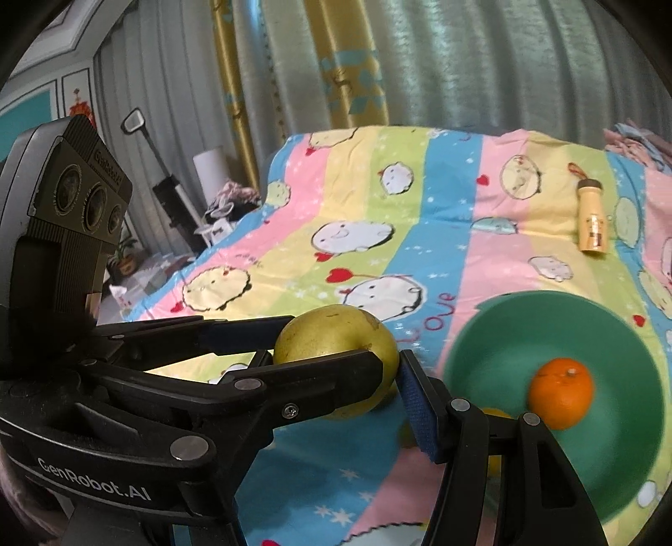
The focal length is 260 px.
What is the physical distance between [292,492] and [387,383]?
0.14 metres

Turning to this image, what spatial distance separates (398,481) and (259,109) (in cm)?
123.3

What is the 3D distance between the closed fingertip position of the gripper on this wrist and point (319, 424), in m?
0.12

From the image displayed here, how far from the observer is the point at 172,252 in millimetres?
1769

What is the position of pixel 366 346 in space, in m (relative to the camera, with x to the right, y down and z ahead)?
(0.013, 0.023, 0.098)

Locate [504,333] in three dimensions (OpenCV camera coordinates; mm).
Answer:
(153, 41, 194)

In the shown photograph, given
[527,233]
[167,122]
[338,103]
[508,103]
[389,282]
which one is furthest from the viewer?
[167,122]

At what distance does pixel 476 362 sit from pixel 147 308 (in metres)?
0.54

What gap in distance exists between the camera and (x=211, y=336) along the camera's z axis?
0.410 ft

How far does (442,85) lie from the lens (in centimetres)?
65.2

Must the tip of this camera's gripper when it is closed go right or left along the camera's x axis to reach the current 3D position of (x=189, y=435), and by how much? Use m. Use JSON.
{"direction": "left", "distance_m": 0.026}

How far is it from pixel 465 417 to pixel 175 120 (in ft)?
5.75

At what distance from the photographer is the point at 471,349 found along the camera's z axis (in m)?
0.18

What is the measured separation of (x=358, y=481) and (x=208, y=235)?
0.80 metres

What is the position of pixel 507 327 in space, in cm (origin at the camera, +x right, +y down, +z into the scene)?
(15.4, 3.6, 19.2)

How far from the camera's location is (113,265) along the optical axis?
1654 millimetres

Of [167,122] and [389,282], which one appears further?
[167,122]

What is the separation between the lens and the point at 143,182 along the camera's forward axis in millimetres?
1464

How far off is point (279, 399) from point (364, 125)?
3.406 ft

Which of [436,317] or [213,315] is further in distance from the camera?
[213,315]

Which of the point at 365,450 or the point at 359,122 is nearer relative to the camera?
the point at 365,450

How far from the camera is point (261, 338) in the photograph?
0.14 meters

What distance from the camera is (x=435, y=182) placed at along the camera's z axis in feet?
1.60

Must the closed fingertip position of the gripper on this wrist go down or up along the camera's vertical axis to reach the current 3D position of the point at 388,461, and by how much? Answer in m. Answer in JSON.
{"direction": "down", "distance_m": 0.101}

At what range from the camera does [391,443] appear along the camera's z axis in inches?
7.17

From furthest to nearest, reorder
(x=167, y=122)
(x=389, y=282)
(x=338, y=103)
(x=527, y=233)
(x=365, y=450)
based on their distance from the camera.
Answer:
(x=167, y=122)
(x=338, y=103)
(x=527, y=233)
(x=389, y=282)
(x=365, y=450)

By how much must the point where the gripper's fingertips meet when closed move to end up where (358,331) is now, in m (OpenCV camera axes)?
(0.009, -0.019, -0.029)
